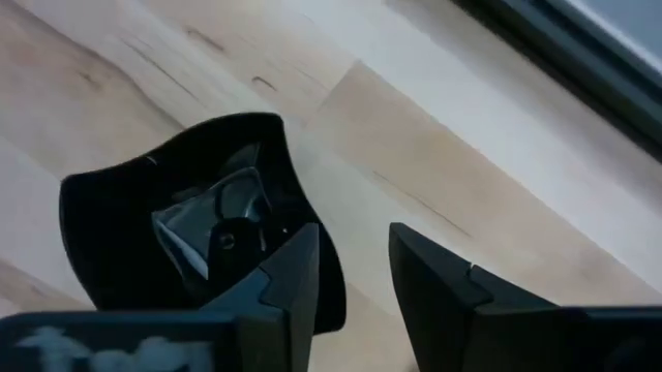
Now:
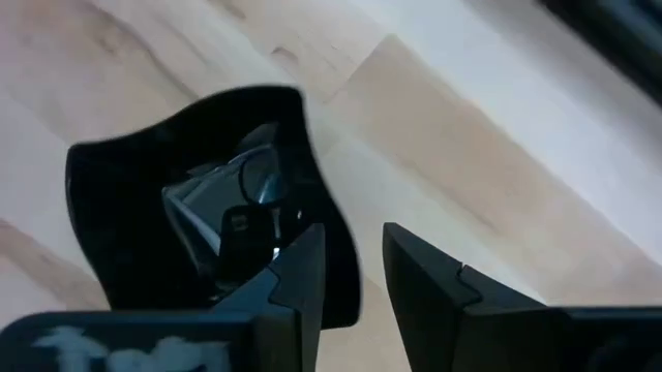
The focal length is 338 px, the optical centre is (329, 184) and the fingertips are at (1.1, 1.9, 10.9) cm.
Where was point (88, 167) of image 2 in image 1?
[81, 196]
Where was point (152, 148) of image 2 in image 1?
[142, 174]
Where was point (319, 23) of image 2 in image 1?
[292, 53]
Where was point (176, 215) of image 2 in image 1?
[163, 238]
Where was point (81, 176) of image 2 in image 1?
[74, 204]
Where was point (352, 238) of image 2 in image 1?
[335, 249]
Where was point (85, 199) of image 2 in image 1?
[78, 226]
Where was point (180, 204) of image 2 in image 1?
[165, 228]
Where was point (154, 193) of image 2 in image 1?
[144, 218]
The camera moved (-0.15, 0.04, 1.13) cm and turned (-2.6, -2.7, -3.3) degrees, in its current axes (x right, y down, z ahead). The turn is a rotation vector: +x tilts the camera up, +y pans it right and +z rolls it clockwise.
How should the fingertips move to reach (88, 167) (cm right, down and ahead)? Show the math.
Match in image 1: (81, 196)
Lens distortion: small
Corrected for the turn = (81, 196) rotated by (2.6, 2.7, 3.3) degrees = (105, 167)
Parallax in x = 105 - 88 = 17 px
Pixels from centre = 105 - 329 = -224 px
Depth = (focal length * move right - pixels from centre * move ahead) / parallax = (338 * (-0.15) - (-224) * 1.13) / 17 = (-50.7 - (-253.12)) / 17 = 202.42 / 17 = 11.9 cm
Right of the camera = (x - centre x) * depth / focal length = (88 - 329) * 11.9 / 338 = -8.5 cm
Down from the camera = (y - centre y) * depth / focal length = (167 - 184) * 11.9 / 338 = -0.6 cm
Offset = (right, down, depth) - fingertips = (-8.5, -0.6, 11.9) - (1.1, 1.9, 10.9) = (-9.6, -2.5, 1.0) cm
Would closing now pinch that exact spot? no
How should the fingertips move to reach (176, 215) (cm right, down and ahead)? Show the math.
Match in image 1: (163, 238)
Lens distortion: small
Corrected for the turn = (163, 238) rotated by (2.6, 2.7, 3.3) degrees = (181, 212)
Parallax in x = 181 - 176 = 5 px, too small to triangulate
Depth ~ 11.8 cm
Right of the camera = (x - centre x) * depth / focal length = (176 - 329) * 11.8 / 338 = -5.3 cm
Down from the camera = (y - centre y) * depth / focal length = (215 - 184) * 11.8 / 338 = 1.1 cm
Offset = (right, down, depth) - fingertips = (-5.3, 1.1, 11.8) - (1.1, 1.9, 10.9) = (-6.4, -0.8, 0.9) cm
Would closing now pinch that exact spot? no
